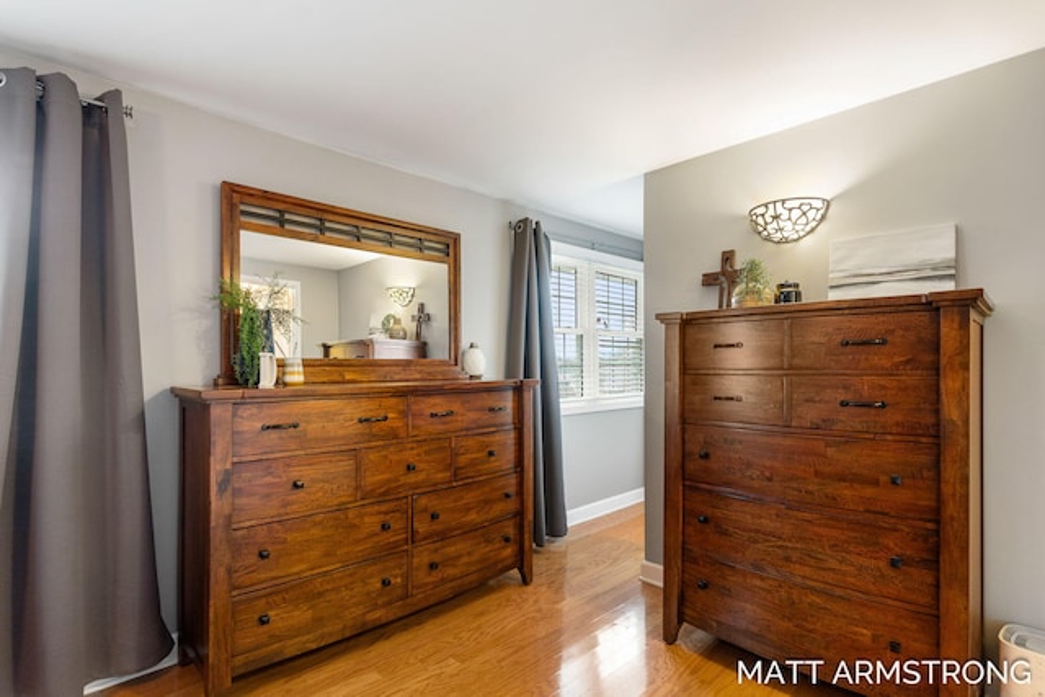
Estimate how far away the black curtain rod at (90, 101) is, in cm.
200.1
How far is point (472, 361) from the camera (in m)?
3.234
